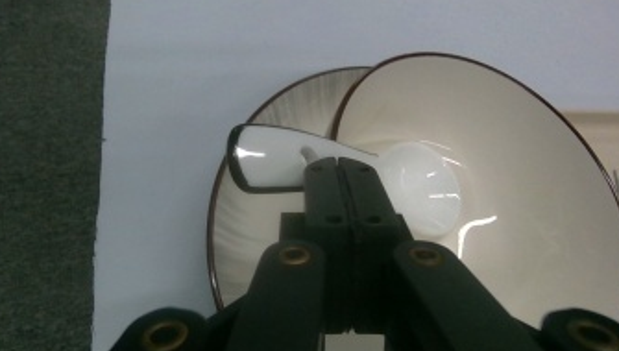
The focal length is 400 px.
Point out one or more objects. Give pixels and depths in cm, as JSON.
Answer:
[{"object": "spoon", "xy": [276, 156], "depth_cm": 12.2}, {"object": "bowl", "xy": [516, 174], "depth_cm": 18.1}]

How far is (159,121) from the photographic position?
198 millimetres

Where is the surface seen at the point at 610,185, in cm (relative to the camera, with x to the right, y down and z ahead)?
(11.5, 0.4, 15.5)

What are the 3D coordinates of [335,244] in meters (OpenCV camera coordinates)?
(0.005, 0.014, 0.080)

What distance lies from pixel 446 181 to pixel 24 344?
31.56 inches

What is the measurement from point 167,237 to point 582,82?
0.322 m

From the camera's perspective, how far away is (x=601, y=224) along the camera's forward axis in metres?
0.154

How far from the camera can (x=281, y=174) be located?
0.402ft

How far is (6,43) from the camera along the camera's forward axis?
891 mm

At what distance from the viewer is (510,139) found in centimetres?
17.8

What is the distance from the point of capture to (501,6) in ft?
1.072

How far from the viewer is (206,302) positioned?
0.554 feet

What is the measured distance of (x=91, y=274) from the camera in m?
0.744

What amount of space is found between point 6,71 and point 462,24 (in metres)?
0.979

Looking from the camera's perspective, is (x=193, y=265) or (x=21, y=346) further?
(x=21, y=346)

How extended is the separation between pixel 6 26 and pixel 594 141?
1155 mm

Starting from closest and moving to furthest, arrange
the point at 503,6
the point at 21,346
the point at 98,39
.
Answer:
the point at 503,6 < the point at 21,346 < the point at 98,39

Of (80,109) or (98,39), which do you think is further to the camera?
(98,39)
